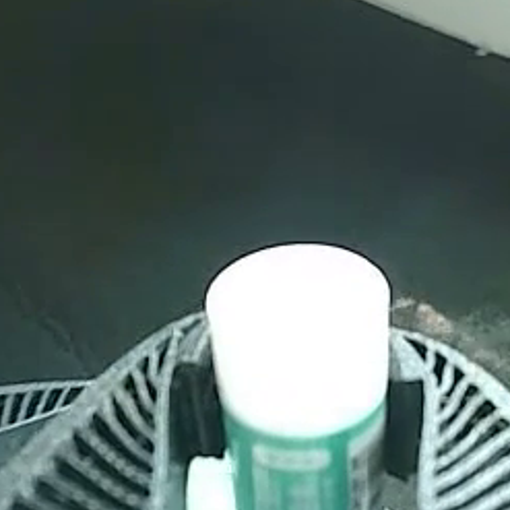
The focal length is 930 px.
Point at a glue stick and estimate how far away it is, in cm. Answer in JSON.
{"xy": [296, 506], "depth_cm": 12.4}
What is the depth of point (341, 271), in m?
0.129
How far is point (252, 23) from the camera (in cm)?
66.0
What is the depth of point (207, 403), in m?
0.127
